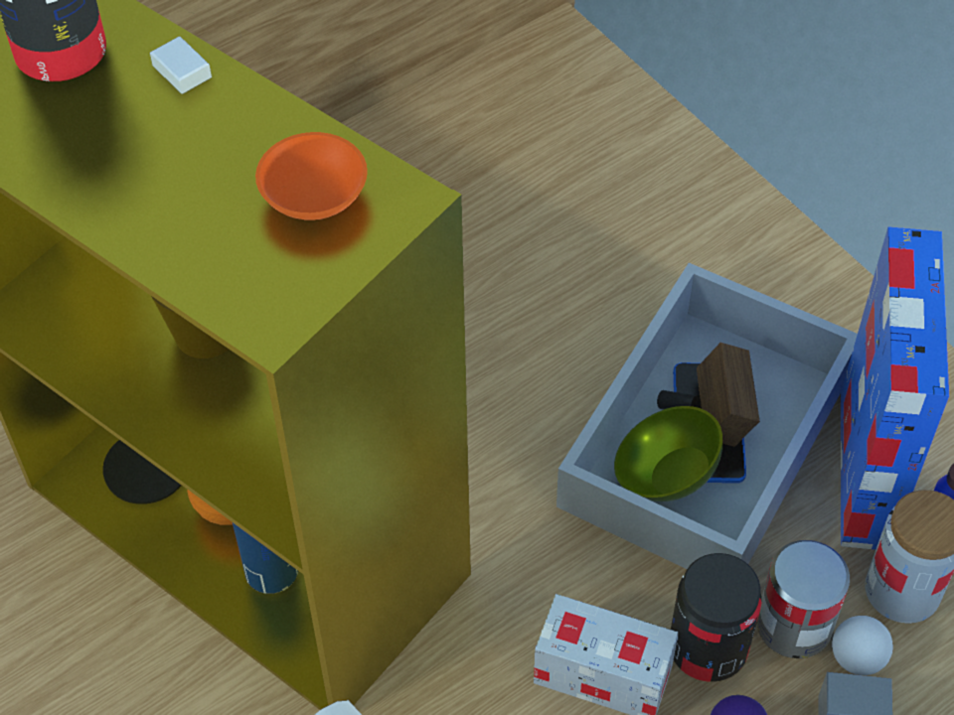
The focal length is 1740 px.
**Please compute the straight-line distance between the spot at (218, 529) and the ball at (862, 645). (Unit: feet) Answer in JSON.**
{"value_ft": 2.1}

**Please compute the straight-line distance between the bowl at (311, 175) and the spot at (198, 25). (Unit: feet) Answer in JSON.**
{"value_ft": 2.1}

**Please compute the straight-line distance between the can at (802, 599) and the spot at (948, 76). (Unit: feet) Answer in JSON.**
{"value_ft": 5.5}

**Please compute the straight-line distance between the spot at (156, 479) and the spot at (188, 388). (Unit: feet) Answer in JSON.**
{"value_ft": 1.0}

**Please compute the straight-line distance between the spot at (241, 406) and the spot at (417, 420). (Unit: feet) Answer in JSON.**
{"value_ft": 0.6}

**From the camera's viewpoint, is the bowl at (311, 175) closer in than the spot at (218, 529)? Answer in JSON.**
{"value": true}

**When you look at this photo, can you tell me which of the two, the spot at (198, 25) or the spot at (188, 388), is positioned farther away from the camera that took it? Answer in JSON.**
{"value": "spot at (198, 25)"}

